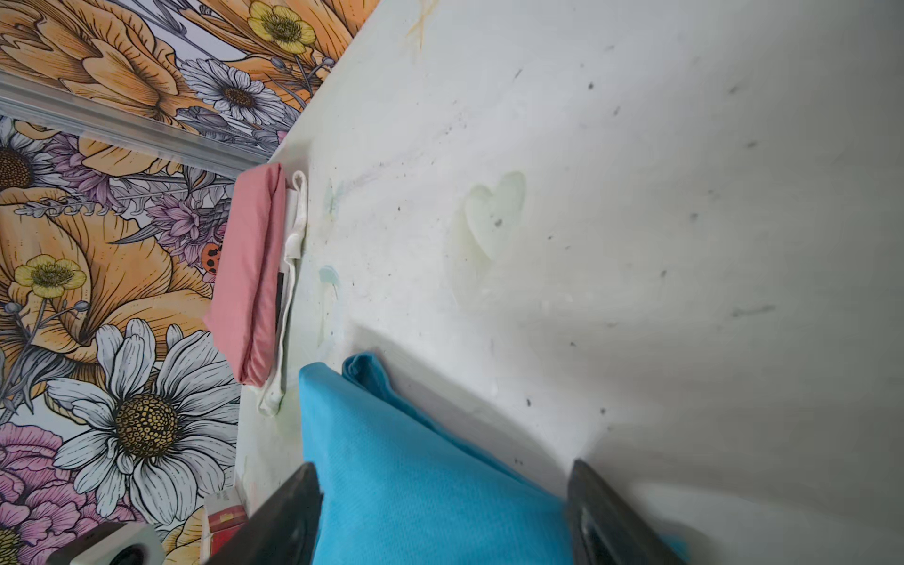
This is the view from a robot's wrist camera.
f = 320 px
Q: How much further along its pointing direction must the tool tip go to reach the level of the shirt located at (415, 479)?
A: The forward distance from the fingertips along the tool axis to the shirt located at (415, 479) is 1.7 cm.
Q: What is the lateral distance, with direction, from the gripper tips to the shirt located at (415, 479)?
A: Laterally, the shirt located at (415, 479) lies away from the gripper tips by 1.2 cm left.
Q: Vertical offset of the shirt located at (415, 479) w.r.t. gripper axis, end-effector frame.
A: Relative to where the jaws point in the wrist view, the shirt located at (415, 479) is 2.6 cm down.
